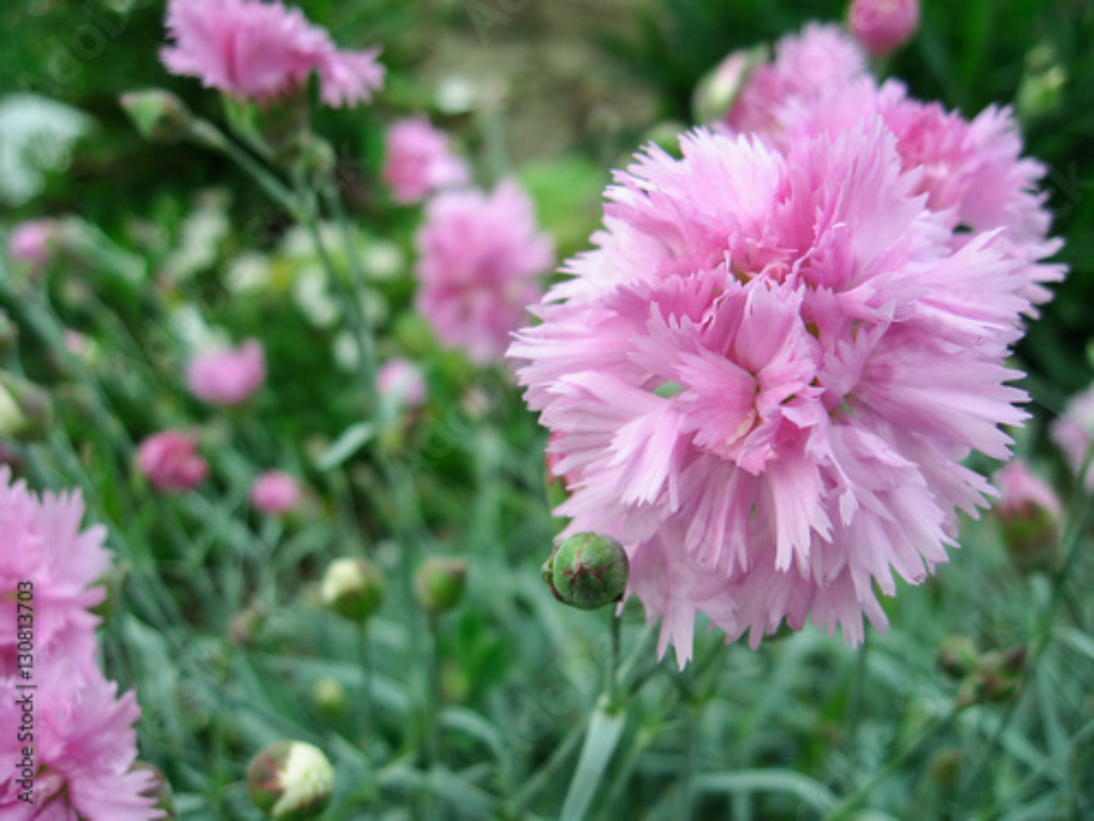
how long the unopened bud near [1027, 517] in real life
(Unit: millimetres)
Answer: I'd guess 17 millimetres.
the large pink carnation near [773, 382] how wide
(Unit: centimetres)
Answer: The large pink carnation near [773, 382]: about 4.9 centimetres.
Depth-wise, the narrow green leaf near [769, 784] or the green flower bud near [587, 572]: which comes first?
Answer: The green flower bud is the nearer one.
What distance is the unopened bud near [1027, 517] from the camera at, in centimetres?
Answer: Maybe 18.9 centimetres.
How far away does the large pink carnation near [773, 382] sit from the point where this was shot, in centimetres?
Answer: Roughly 12.6 centimetres.
